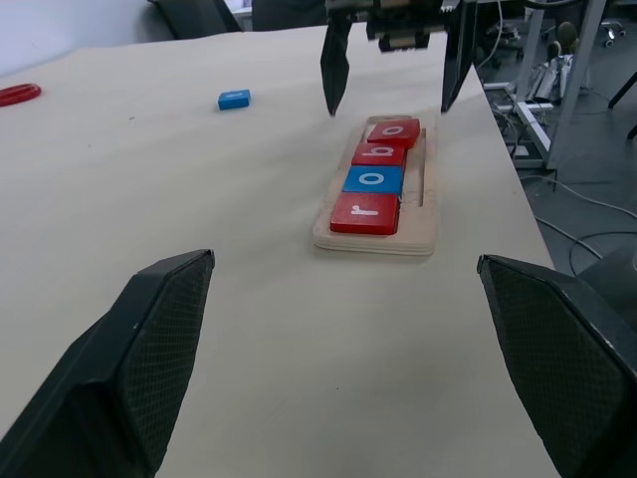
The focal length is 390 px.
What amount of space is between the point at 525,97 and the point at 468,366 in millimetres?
2099

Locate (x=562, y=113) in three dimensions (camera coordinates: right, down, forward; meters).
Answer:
(0.847, -0.447, 1.337)

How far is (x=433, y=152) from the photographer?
248 millimetres

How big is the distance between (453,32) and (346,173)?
0.400 ft

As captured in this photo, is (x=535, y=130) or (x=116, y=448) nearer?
(x=116, y=448)

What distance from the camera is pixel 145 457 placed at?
64 millimetres

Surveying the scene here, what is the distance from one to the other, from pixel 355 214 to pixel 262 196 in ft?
0.237

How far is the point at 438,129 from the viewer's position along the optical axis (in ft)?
0.923

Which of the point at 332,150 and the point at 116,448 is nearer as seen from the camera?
the point at 116,448

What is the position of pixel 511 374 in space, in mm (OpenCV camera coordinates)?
(43, 30, 87)

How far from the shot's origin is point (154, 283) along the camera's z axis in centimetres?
7.2

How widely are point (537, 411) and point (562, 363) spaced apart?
14mm

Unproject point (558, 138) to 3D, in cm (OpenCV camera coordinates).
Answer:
(85.5, -36.6, 137.3)

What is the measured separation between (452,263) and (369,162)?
0.294 ft

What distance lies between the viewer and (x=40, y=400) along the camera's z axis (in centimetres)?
5.5

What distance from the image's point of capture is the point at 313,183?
248 millimetres

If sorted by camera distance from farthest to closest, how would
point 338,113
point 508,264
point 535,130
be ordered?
point 535,130 → point 338,113 → point 508,264

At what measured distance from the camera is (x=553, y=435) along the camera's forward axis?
71mm

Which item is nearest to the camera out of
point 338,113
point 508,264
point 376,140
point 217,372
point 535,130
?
point 508,264

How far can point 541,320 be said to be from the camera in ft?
0.243

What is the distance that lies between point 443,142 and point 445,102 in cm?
3.4

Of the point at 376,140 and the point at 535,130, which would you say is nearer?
the point at 376,140

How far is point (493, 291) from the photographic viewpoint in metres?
0.097
